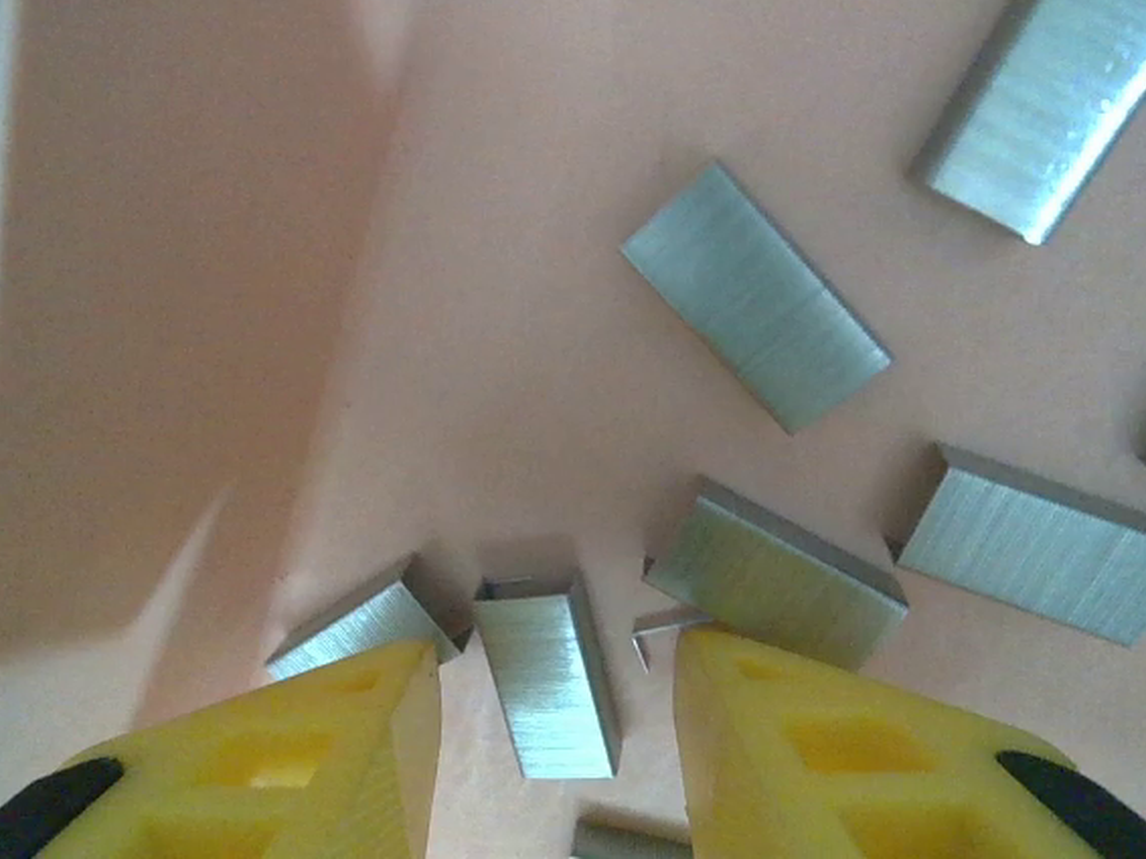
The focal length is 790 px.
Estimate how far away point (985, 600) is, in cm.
8.6
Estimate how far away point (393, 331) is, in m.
0.090
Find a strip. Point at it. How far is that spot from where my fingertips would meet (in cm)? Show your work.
Where the fingertips would meet: pixel (558, 673), depth ≈ 9.3 cm
Strip: pixel (1013, 535), depth ≈ 7.9 cm
Forward = object depth − fingertip depth = 7.9 − 9.3 = -1.4 cm
Right of the fingertips ≈ 4.6 cm
Down from the fingertips ≈ -1.9 cm
Distance = √(forward² + right² + down²) = √((-1.4)² + 4.6² + (-1.9)²) = 5.2 cm
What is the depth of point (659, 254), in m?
0.076
